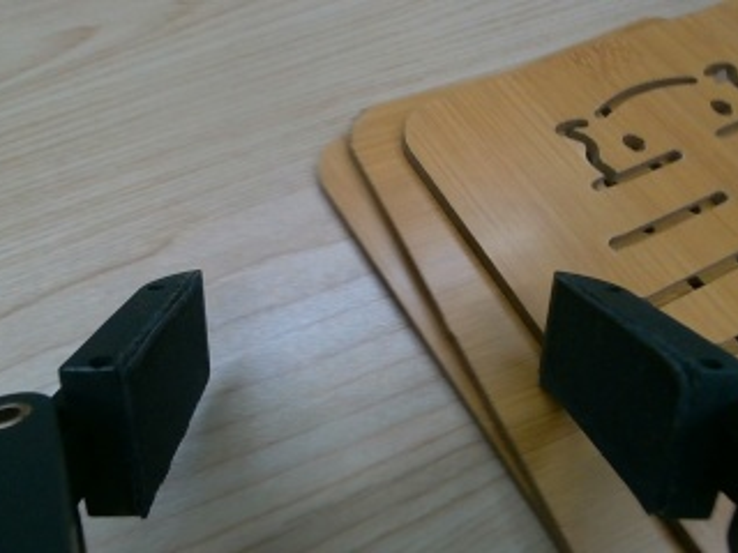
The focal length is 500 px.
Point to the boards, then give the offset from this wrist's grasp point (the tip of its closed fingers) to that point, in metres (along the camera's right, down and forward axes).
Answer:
(577,173), offset (0.055, -0.034, 0.022)

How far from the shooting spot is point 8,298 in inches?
4.41

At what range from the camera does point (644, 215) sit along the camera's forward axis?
5.13 inches

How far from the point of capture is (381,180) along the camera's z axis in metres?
0.130

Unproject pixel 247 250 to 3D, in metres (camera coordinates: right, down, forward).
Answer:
(-0.031, -0.007, 0.125)

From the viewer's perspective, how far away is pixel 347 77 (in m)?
0.158

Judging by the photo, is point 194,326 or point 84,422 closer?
point 84,422

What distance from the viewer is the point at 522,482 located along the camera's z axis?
4.04 inches

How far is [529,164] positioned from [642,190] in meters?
0.029

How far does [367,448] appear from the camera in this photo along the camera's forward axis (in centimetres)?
10.4

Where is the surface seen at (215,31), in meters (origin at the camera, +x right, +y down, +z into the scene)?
(-0.052, -0.083, 0.164)

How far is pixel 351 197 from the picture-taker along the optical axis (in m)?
0.130

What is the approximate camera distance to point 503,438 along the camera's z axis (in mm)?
105

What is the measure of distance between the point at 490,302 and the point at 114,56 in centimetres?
13.9

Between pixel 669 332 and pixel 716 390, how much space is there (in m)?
0.010

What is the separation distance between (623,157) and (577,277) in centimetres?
6.6

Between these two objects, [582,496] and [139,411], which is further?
[582,496]

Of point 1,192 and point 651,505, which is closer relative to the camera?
point 651,505
